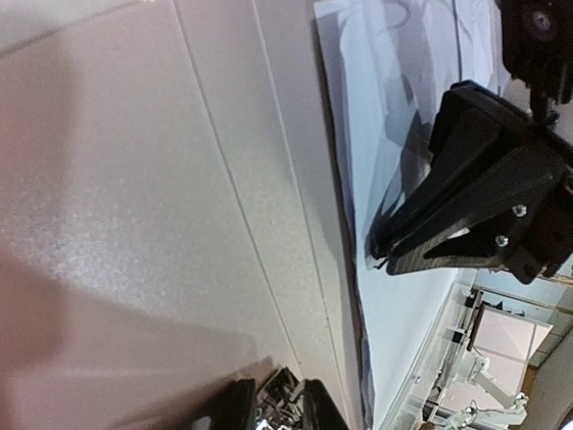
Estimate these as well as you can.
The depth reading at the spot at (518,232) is 5 in.
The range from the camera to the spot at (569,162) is 5 in.
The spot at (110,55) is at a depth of 2 in.
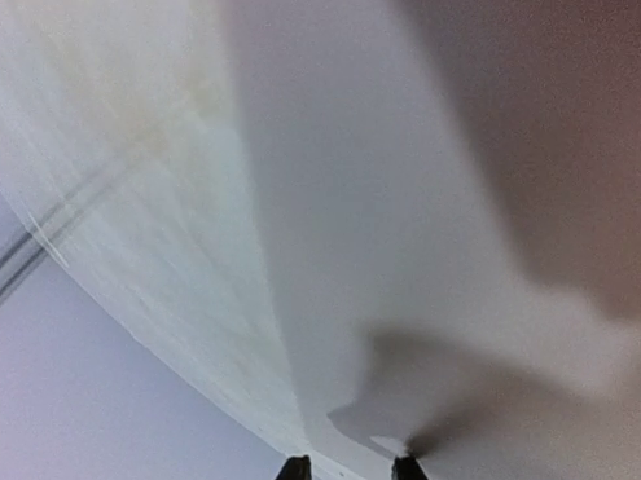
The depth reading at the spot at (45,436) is 12 in.
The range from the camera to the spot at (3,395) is 13 in.
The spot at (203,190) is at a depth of 2 in.
